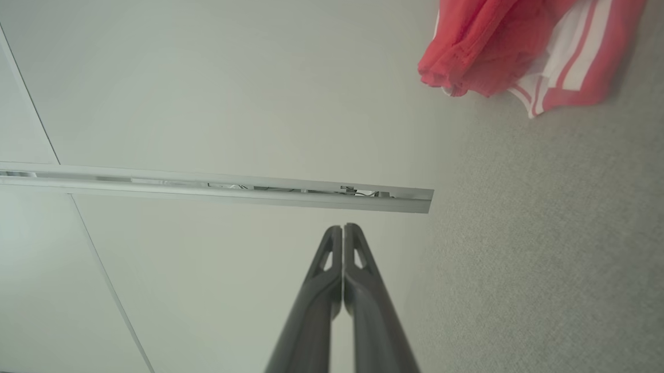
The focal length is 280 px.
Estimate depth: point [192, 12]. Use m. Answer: 0.609 meters.
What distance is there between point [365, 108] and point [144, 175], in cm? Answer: I get 60.2 centimeters.
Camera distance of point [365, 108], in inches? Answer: Roughly 26.3 inches.
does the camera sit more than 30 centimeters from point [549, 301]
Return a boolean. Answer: False
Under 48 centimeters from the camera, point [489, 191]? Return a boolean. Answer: True
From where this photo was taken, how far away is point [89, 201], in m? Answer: It's roughly 0.791 meters from the lens.
